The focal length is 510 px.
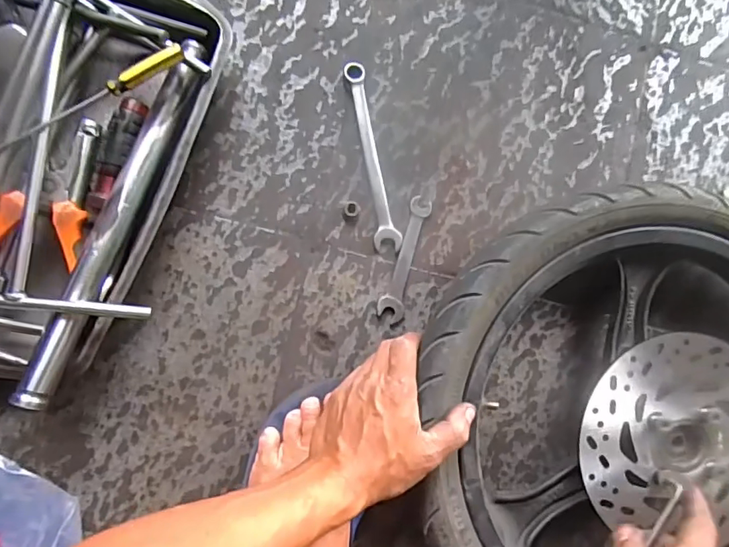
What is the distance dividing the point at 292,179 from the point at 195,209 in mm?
94

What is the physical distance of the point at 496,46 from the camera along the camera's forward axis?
0.525 metres

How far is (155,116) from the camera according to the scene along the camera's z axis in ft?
1.486

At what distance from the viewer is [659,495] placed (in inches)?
16.27

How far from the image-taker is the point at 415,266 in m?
0.502

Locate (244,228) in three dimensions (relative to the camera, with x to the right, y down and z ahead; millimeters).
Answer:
(-112, -42, 490)

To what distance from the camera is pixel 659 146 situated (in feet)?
1.763

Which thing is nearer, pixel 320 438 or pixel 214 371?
pixel 320 438

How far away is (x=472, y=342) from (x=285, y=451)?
0.187 m

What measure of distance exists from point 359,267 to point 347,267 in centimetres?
1.2

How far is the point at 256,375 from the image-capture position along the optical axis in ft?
1.588

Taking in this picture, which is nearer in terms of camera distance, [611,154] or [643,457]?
[643,457]

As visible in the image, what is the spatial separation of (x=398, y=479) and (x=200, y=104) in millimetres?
348

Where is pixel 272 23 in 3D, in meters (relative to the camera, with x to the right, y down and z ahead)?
(-0.089, -0.242, 0.503)

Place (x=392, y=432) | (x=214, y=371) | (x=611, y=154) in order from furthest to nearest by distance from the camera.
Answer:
(x=611, y=154), (x=214, y=371), (x=392, y=432)

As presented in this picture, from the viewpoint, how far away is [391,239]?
499 mm

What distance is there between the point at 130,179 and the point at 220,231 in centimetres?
8.7

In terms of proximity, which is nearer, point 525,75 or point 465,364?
point 465,364

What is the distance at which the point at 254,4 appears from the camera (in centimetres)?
50.3

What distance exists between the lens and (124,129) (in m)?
0.451

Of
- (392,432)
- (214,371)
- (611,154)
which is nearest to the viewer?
(392,432)

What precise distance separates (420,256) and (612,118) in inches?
10.13

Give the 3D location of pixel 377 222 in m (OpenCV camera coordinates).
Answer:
(0.013, -0.049, 0.501)
